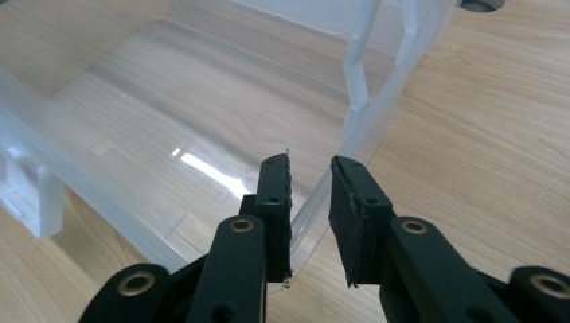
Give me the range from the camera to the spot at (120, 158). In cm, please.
around 24.9 centimetres

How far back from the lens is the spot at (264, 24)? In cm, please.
around 32.0 centimetres

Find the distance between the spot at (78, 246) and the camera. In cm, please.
around 21.2 centimetres

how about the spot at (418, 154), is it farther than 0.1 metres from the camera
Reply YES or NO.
YES

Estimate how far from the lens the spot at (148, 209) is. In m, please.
around 0.222 metres

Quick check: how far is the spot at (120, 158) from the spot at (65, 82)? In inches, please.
around 5.4 inches

